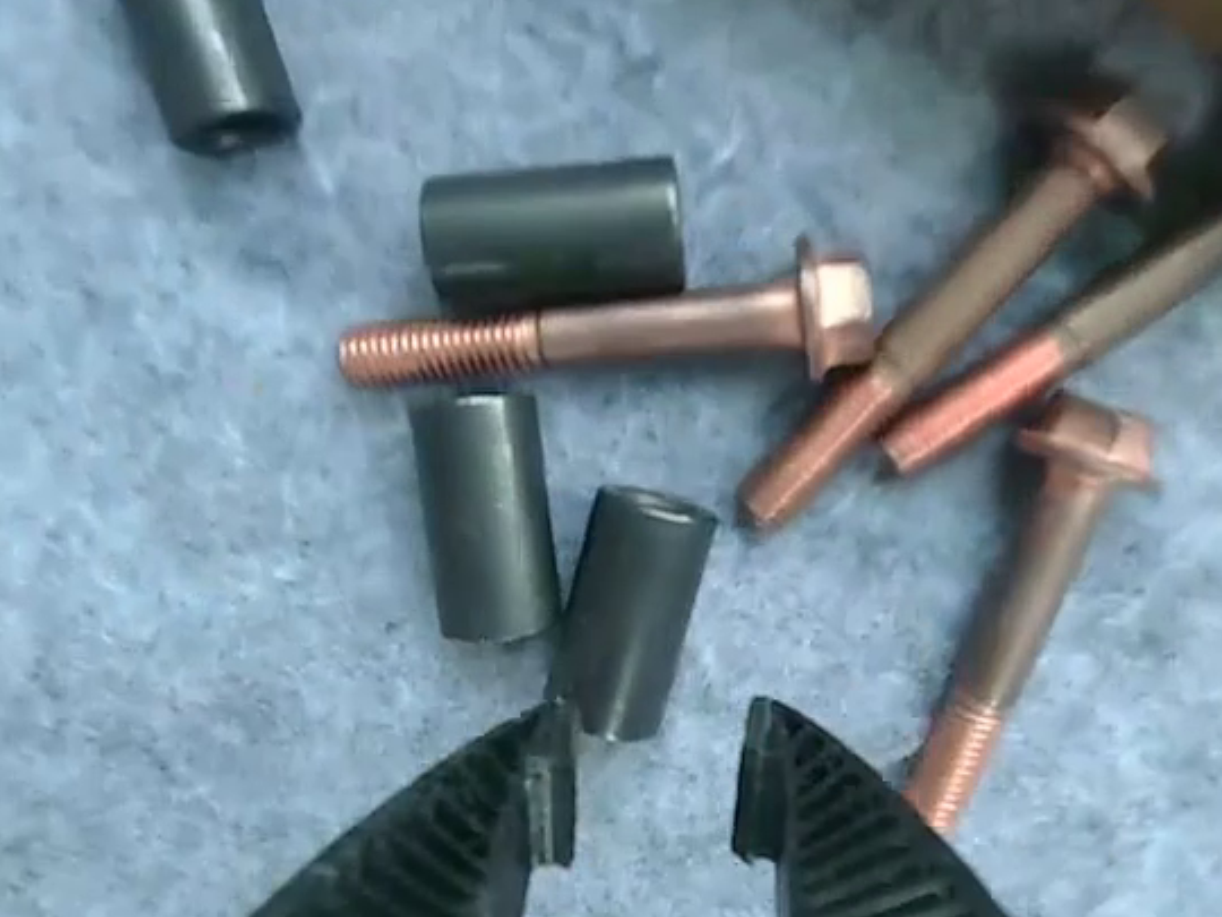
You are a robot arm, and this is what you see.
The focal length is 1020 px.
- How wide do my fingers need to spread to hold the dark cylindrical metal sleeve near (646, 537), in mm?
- 17 mm, roughly.
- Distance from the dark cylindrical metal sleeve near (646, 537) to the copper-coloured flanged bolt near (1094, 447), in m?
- roughly 0.060 m
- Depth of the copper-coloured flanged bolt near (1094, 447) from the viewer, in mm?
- 134 mm.
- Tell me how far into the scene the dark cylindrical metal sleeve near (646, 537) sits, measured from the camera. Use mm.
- I'd estimate 138 mm.
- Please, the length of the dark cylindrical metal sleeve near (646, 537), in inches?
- 1.4 in or so.
